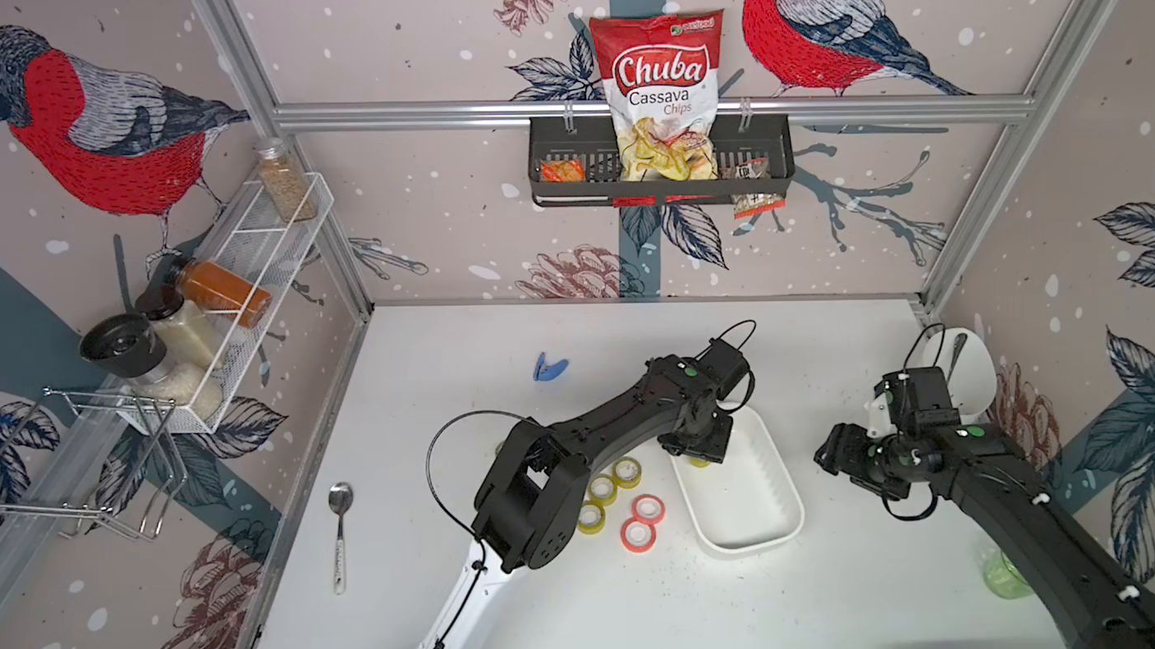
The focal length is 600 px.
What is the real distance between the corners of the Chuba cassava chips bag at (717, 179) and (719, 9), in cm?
22.4
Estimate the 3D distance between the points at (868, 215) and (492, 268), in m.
0.75
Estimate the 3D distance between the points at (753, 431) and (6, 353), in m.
0.91
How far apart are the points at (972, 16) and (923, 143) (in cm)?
21.8
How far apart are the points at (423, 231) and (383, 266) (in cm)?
13.3
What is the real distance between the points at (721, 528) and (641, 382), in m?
0.33
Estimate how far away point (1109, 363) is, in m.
0.83
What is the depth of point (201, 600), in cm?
80.7
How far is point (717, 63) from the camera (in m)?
0.84
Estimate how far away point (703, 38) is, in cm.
81.2
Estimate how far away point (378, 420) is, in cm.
105.1
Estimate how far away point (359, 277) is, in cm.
122.1
